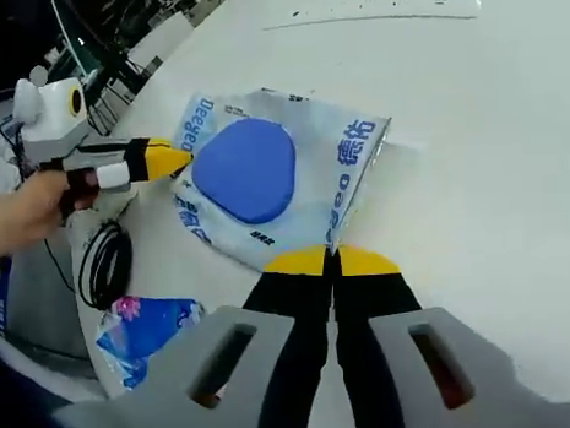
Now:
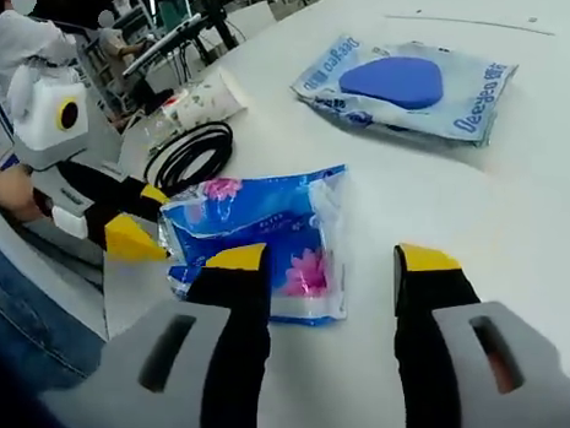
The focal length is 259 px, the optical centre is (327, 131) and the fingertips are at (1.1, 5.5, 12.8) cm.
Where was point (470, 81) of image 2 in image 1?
[324, 164]
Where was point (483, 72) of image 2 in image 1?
[337, 149]
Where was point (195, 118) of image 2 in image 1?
[99, 220]
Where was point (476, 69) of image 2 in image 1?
[334, 135]
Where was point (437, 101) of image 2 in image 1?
[284, 207]
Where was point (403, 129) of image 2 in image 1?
[245, 262]
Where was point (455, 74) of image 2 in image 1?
[308, 148]
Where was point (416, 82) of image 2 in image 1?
[260, 174]
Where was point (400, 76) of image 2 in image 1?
[244, 163]
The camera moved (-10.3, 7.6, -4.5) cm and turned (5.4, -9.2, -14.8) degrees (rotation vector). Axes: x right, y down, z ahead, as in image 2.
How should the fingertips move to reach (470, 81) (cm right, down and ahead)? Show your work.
In image 1: (324, 164)
Lens distortion: too large to triangulate
Estimated depth ~ 18.5 cm
Right of the camera ~ 11.6 cm
Down from the camera ~ -4.0 cm
From the fingertips = (right, down, depth) - fingertips = (11.6, -4.0, 18.5) - (1.1, 5.5, 12.8) = (10.5, -9.5, 5.7) cm
Is that point where the fingertips would close? no
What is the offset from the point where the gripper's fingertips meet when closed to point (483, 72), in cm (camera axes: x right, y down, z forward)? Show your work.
In image 1: (337, 149)
Lens distortion: too large to triangulate
Estimated depth ~ 18.0 cm
Right of the camera ~ 12.7 cm
Down from the camera ~ -4.8 cm
From the fingertips = (right, down, depth) - fingertips = (12.7, -4.8, 18.0) - (1.1, 5.5, 12.8) = (11.6, -10.3, 5.2) cm
Is that point where the fingertips would close? no
